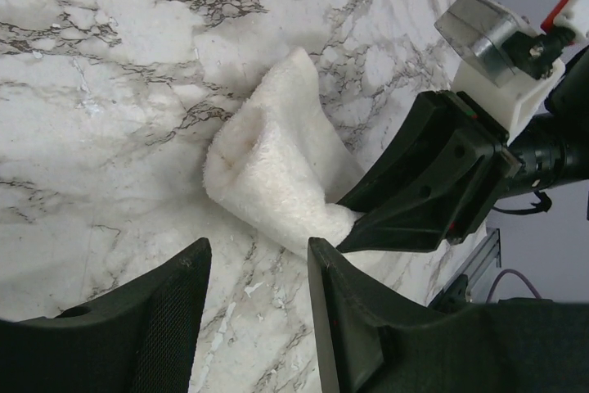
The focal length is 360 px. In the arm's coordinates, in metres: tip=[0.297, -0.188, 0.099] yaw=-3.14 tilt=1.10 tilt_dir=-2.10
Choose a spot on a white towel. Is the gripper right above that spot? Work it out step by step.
White towel: at (283, 169)
Going straight down, the gripper lands at: (157, 232)
Offset right in the picture ≈ 0.044 m
Offset up in the picture ≈ 0.036 m
Picture right, in the arm's axes = (cos(yaw), sin(yaw)) = (cos(-3.14), sin(-3.14)) = (-1.000, -0.002)
Picture up, in the arm's axes = (-sin(yaw), cos(yaw)) = (0.002, -1.000)
Move = offset right × picture right + offset up × picture up = 0.044 × (-1.000, -0.002) + 0.036 × (0.002, -1.000) = (-0.044, -0.036) m
New position = tip + move = (0.297, -0.188) + (-0.044, -0.036) = (0.253, -0.224) m
Distance to move = √((-0.044)² + (-0.036)²) = 0.057 m
Lined up (within 0.02 m)? 0.057 ≥ 0.02, so no
